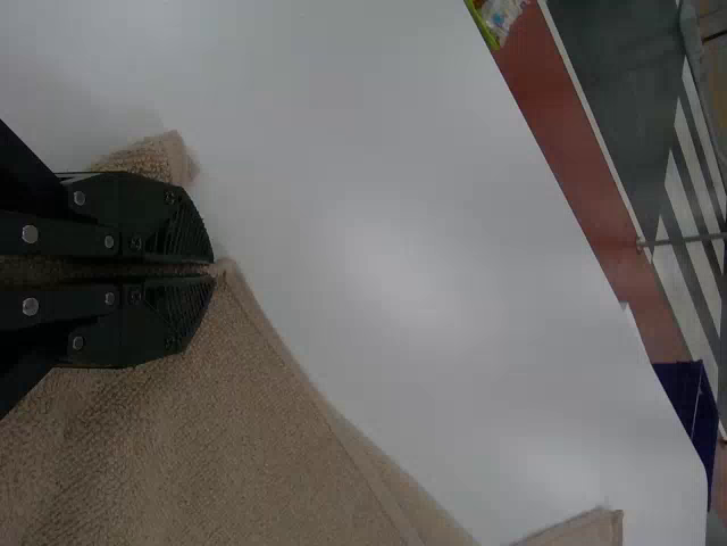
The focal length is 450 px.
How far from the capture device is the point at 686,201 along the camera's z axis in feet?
14.86

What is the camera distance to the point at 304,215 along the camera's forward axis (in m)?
0.25

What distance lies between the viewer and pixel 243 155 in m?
0.23

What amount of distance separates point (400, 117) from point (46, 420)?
0.26 metres

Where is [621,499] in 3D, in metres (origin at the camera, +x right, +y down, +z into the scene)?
(0.300, 0.268, 0.511)

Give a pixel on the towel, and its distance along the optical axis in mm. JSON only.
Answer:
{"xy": [226, 420], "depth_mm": 212}

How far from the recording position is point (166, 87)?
0.670ft

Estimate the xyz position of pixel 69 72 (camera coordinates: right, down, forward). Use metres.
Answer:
(-0.118, -0.079, 0.178)

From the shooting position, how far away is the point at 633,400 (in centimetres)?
56.3

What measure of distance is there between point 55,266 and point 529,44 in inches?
106.29

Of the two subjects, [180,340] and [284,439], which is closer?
[180,340]

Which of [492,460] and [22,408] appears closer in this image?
[22,408]

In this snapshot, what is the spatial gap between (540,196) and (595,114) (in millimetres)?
3021

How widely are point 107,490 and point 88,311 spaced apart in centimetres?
8.7

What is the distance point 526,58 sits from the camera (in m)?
2.32

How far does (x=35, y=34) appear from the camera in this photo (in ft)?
0.56

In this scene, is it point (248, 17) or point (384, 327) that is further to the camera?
point (384, 327)

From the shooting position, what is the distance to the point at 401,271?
0.30 meters
